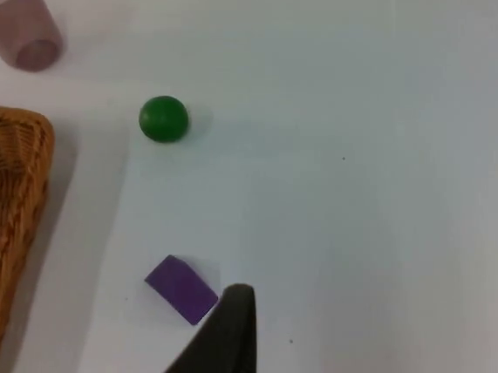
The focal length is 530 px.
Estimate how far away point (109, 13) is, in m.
0.60
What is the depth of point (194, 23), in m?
0.59
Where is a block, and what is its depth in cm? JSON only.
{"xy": [180, 288], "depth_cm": 41.7}
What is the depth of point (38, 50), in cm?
55.9
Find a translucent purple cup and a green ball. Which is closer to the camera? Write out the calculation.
Translucent purple cup: at (26, 37), depth ≈ 54.7 cm
Green ball: at (163, 119), depth ≈ 48.8 cm
Depths: 48.8 < 54.7
Closer: green ball
